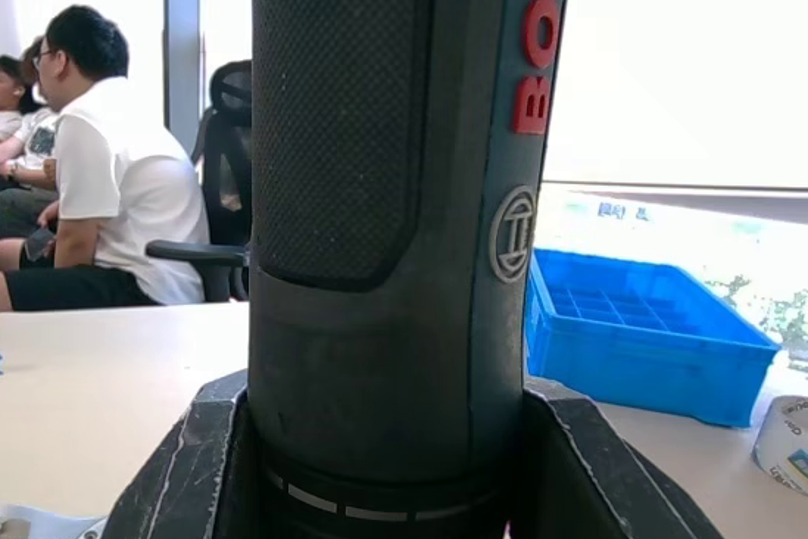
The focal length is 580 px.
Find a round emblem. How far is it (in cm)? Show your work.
Position in the image: (511, 229)
Edges: (506, 283), (515, 189)
Span in the image = √((515 - 506)² + (283 - 189)²) = 94 px
Real span ≈ 1.1 cm
Depth = focal length · real span / span in the image = 580 · 1.1 / 94 = 6.8 cm
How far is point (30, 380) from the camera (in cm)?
48.5
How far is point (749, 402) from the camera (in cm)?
50.8
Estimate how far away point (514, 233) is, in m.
0.07
